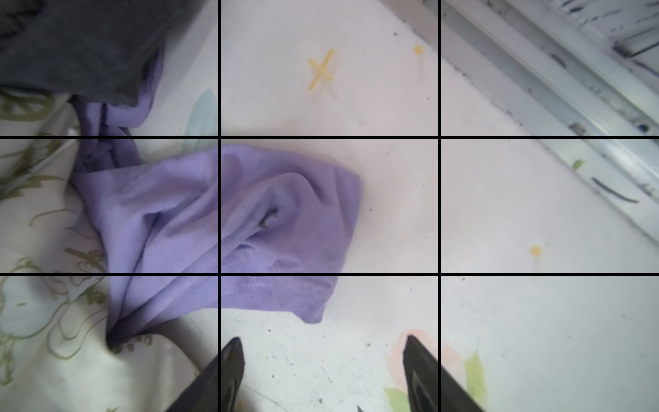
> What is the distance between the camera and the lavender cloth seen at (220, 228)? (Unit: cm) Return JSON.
{"result_cm": 11.8}
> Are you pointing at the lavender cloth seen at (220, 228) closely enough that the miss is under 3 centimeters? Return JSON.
{"result": false}
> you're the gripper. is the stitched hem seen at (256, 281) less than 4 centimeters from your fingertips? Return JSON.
{"result": false}
